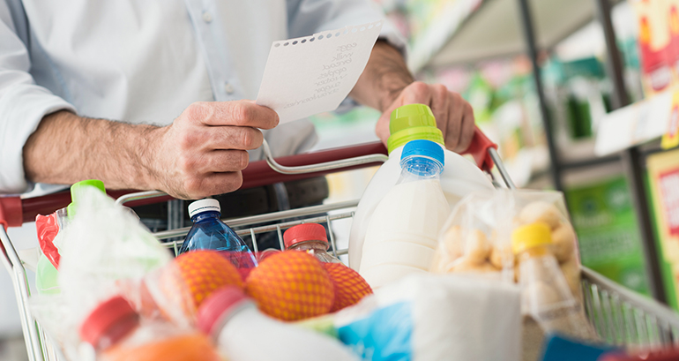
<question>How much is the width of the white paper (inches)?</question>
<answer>3.4 inches.</answer>
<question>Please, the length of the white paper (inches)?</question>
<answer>6.4 inches.</answer>
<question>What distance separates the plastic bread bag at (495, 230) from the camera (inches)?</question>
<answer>26.8 inches.</answer>
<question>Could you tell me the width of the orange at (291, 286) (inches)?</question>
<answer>2.8 inches.</answer>
